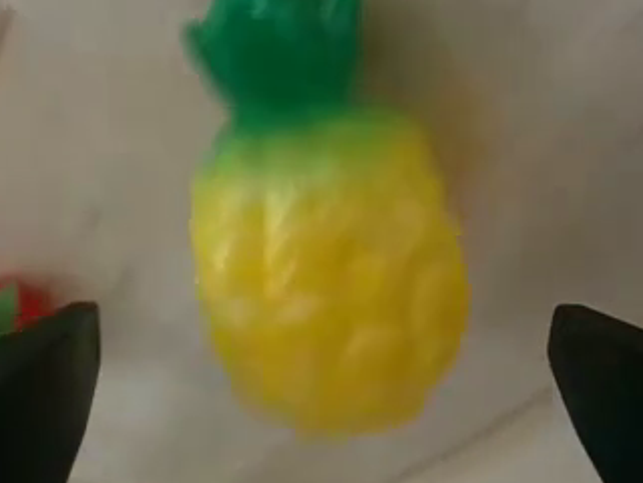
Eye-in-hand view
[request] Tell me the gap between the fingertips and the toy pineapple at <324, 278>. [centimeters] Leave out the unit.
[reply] 1.2
